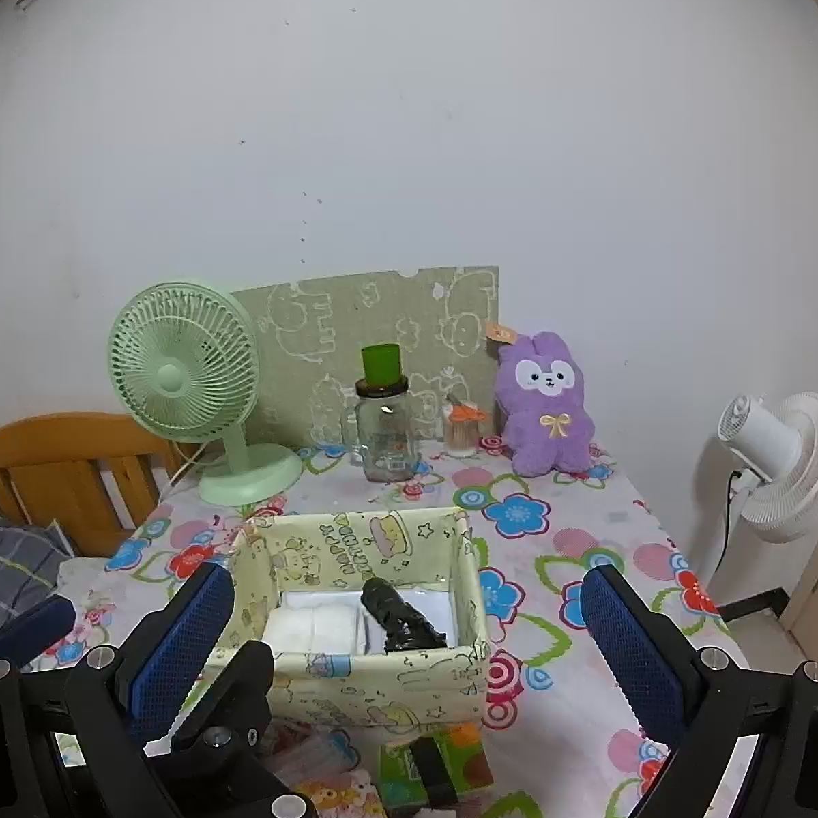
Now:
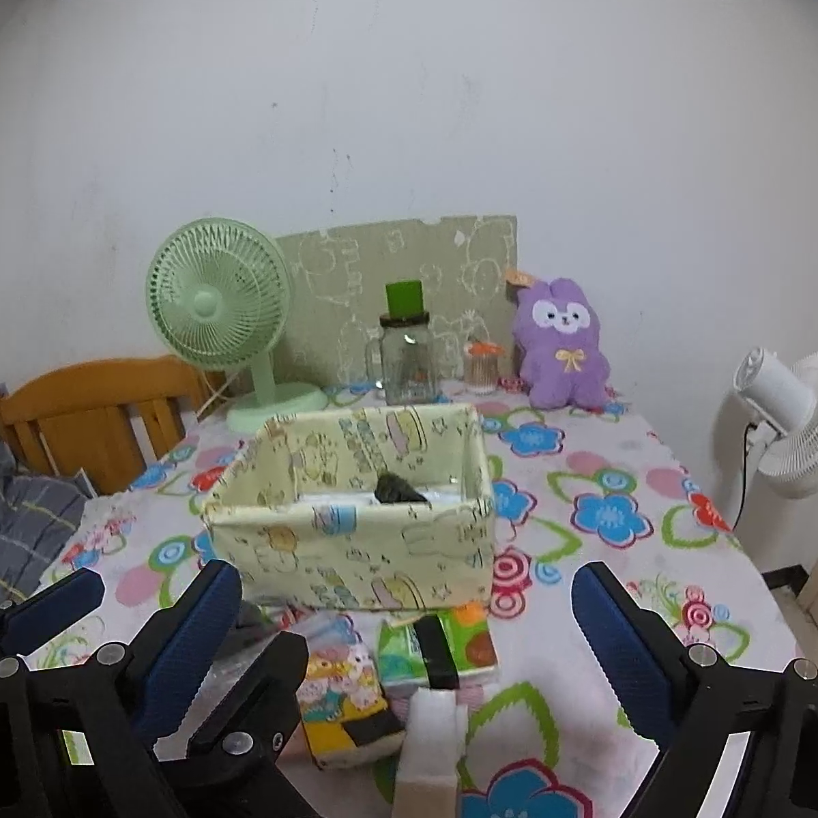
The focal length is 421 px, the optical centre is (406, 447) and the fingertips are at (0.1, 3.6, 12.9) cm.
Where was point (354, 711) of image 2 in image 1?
out of view
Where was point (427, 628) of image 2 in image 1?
[424, 752]
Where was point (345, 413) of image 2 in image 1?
[326, 514]
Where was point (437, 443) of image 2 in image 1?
[423, 546]
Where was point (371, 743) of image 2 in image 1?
out of view
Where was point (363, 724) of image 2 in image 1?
out of view
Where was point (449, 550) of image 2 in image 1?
[444, 685]
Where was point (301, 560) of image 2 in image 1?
[295, 694]
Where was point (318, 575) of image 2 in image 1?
[314, 704]
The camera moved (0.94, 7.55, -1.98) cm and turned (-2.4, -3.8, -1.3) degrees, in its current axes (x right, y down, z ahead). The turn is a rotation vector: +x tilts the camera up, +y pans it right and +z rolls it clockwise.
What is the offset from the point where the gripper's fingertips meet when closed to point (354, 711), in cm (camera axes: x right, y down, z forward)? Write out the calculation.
Match in image 1: out of view, so can't triangulate
Estimated depth ≈ 19.2 cm
Right of the camera ≈ -2.8 cm
Down from the camera ≈ 14.1 cm
Offset = (right, down, depth) - fingertips = (-2.8, 14.1, 19.2) - (0.1, 3.6, 12.9) = (-2.9, 10.5, 6.3) cm
Is that point where the fingertips would close? no
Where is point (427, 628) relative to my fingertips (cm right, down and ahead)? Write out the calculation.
Match in image 1: (424, 752)
Lens distortion: too large to triangulate
Estimated depth ≈ 24.5 cm
Right of the camera ≈ 1.3 cm
Down from the camera ≈ 11.3 cm
Offset = (right, down, depth) - fingertips = (1.3, 11.3, 24.5) - (0.1, 3.6, 12.9) = (1.2, 7.7, 11.6) cm
Is that point where the fingertips would close? no
